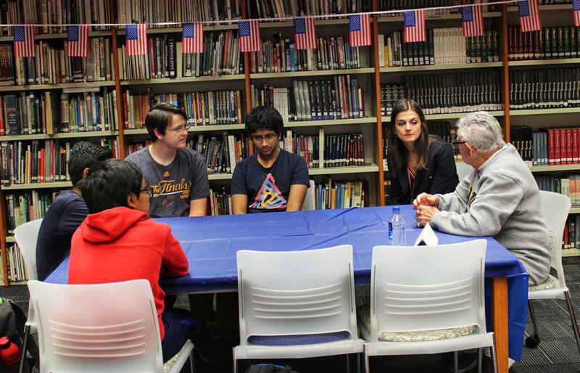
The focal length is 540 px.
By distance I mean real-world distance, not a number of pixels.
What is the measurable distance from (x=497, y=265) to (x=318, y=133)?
2.52 meters

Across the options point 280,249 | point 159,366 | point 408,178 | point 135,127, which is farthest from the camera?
point 135,127

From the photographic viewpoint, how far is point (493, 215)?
239cm

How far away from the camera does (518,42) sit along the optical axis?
13.8ft

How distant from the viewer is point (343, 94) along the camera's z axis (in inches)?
168

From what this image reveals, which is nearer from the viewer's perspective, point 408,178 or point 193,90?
point 408,178

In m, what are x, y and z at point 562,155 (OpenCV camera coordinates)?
(2.20, -0.25, 4.35)

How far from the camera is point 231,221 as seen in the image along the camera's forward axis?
3012 mm

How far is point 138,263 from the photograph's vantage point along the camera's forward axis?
6.42 ft

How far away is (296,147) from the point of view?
434 centimetres

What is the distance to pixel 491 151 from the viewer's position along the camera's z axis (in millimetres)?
2561

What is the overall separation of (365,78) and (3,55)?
2.88m

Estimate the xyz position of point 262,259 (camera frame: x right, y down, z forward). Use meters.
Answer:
(-0.10, 0.27, 2.02)

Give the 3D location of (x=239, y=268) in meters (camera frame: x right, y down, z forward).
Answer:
(-0.19, 0.31, 2.06)

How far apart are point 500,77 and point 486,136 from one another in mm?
2028

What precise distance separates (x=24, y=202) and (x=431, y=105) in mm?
3367

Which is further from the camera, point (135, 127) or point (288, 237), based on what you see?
point (135, 127)

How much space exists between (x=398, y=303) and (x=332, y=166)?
2.35 m

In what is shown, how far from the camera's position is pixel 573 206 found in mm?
4398

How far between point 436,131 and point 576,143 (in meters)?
1.14

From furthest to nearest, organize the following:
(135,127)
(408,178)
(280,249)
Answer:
(135,127) → (408,178) → (280,249)

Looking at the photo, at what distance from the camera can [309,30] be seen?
3.95 metres

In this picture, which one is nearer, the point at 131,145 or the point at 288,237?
the point at 288,237
